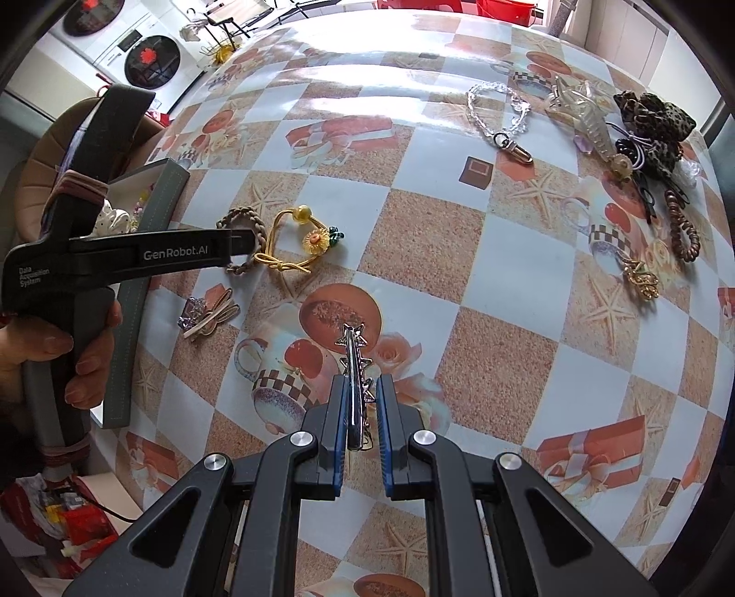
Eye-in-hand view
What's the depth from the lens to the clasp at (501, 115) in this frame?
It's roughly 162 mm from the lens.
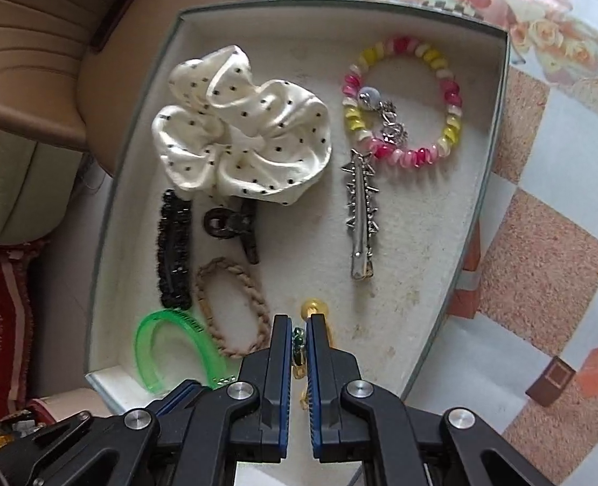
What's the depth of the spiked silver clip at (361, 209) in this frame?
It's roughly 151 mm from the lens.
